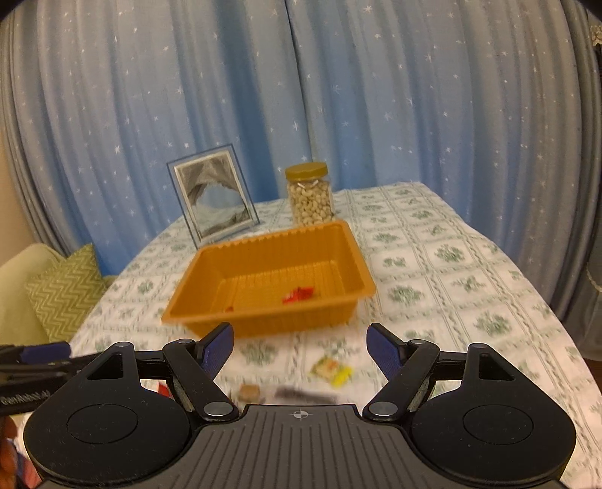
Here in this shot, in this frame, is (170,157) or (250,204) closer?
(250,204)

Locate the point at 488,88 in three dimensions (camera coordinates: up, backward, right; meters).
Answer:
(0.545, -0.617, 0.597)

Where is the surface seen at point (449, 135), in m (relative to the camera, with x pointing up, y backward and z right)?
(0.421, -0.785, 0.505)

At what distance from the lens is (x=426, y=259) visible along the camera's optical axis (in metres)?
0.439

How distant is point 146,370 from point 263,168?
2.875ft

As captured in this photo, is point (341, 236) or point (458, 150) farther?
point (458, 150)

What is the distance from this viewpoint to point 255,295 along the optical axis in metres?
0.449

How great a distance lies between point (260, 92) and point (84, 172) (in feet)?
2.803

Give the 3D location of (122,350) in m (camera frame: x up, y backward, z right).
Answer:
(-0.030, -0.076, -0.059)

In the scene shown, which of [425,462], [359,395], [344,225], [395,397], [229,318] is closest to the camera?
[425,462]

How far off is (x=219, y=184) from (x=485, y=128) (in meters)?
0.845

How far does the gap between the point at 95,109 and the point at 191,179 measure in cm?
67.5

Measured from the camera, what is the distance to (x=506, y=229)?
0.843 m

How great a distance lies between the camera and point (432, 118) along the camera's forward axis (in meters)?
0.767

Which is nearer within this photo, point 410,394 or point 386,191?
point 410,394

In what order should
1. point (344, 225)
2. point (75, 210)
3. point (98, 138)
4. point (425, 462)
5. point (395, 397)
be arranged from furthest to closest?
point (75, 210) > point (98, 138) > point (344, 225) > point (395, 397) > point (425, 462)

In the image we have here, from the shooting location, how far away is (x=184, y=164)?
0.587 metres

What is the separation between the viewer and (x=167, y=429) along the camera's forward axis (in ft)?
0.153

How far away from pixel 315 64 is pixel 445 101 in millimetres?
437

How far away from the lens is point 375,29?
1.959 feet

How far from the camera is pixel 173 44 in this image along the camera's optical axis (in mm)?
653

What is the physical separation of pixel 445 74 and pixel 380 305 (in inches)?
32.29

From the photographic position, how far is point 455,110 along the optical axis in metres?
0.734
